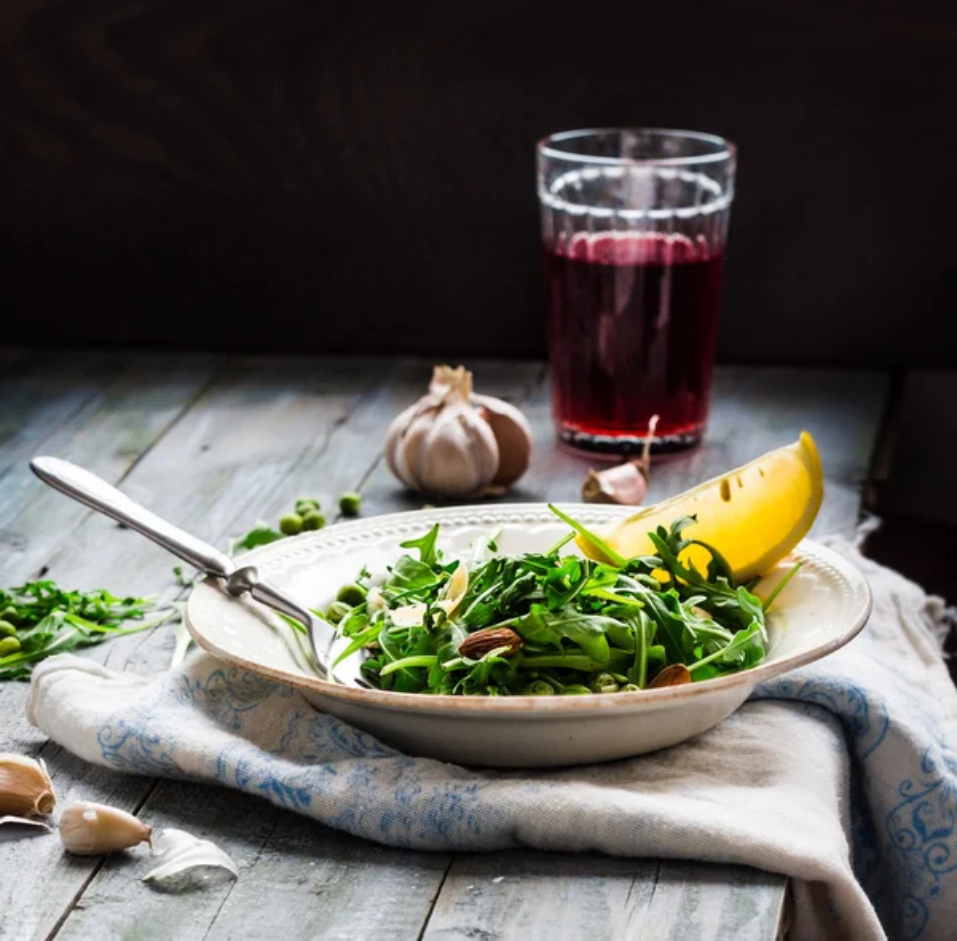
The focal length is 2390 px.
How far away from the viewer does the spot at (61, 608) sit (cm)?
Somewhere near 84.4 cm.
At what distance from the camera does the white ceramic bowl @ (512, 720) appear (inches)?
Close to 26.6 in.
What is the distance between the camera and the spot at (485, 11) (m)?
Estimated at 1.204 m.
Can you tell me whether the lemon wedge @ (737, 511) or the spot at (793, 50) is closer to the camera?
It's the lemon wedge @ (737, 511).
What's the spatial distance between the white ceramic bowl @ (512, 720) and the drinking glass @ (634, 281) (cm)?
It's about 37.4 cm.
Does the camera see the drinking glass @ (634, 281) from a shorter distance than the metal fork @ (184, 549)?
No.
